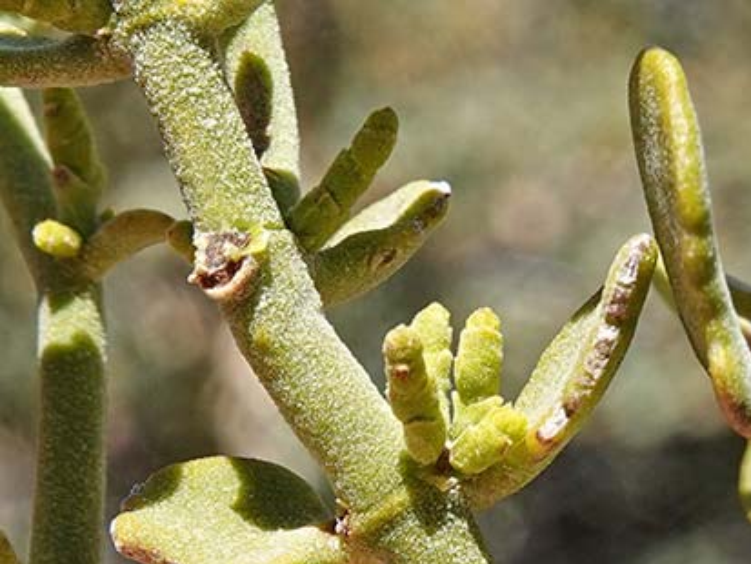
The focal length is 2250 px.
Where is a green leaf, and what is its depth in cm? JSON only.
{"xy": [573, 373], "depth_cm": 11.9}
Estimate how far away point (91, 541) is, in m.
0.141
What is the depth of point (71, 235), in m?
0.145
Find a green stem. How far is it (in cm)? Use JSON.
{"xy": [313, 355], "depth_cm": 12.1}
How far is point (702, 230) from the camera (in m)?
0.113
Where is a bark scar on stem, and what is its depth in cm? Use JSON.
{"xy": [224, 264], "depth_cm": 11.9}
